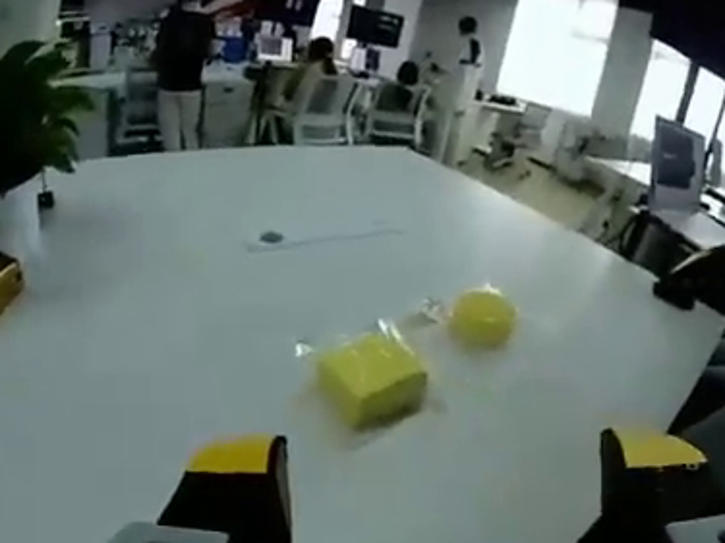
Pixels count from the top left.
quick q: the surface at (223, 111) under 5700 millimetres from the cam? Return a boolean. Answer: true
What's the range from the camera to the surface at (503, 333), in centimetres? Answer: 49.9 centimetres
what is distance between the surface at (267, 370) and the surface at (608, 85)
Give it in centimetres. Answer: 528.3 centimetres
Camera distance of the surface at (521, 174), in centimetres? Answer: 448.7 centimetres
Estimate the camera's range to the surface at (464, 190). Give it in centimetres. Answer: 108.0 centimetres
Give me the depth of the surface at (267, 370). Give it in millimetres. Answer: 424 millimetres
